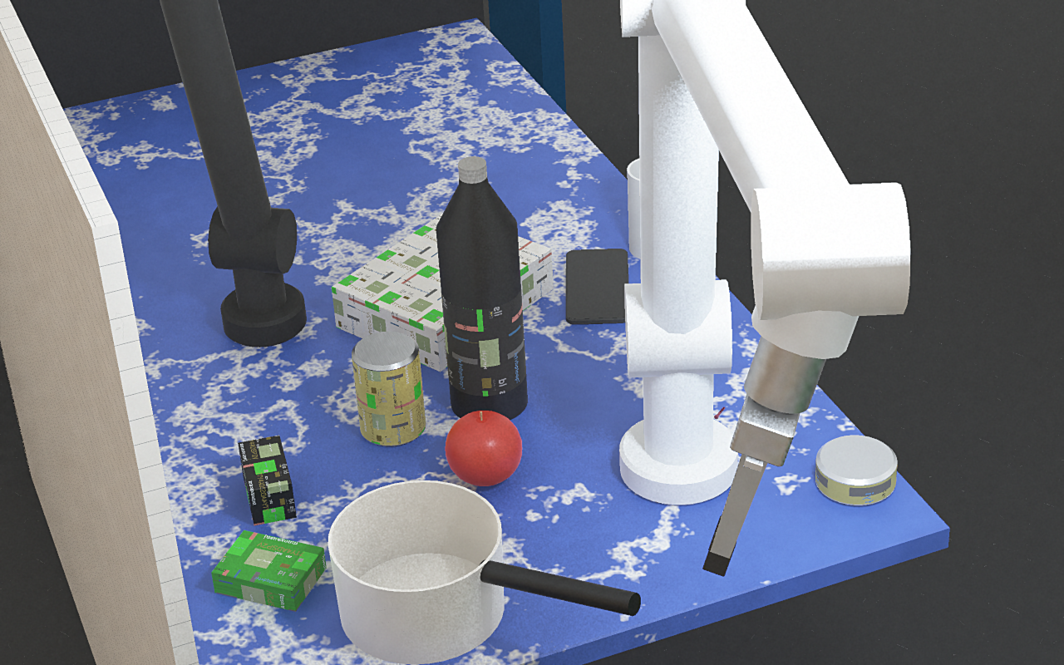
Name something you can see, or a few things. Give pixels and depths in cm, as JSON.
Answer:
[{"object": "box", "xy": [267, 480], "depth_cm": 220.6}, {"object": "phone", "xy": [596, 286], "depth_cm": 256.0}]

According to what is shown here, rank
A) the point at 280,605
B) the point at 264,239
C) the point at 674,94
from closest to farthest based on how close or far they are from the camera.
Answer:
the point at 674,94
the point at 280,605
the point at 264,239

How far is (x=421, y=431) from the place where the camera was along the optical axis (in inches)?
91.83

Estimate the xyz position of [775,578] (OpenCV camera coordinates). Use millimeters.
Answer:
(246, 247, 2111)

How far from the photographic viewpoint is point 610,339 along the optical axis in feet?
8.130

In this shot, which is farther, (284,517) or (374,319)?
(374,319)

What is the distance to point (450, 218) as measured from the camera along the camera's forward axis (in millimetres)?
2228

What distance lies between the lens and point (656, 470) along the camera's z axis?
2210 mm

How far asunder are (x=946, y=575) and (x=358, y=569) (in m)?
1.202

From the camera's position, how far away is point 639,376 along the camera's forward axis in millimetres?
2153

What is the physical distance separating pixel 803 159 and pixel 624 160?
2541 millimetres

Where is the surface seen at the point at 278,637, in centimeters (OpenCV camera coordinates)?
(-25.1, 30.1, 207.3)

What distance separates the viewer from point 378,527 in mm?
2128

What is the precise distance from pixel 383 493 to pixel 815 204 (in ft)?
2.452

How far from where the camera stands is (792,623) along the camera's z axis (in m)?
2.970

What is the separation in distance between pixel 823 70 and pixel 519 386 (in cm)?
220.8

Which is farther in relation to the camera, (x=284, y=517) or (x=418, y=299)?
(x=418, y=299)

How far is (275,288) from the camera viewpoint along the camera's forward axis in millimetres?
2486
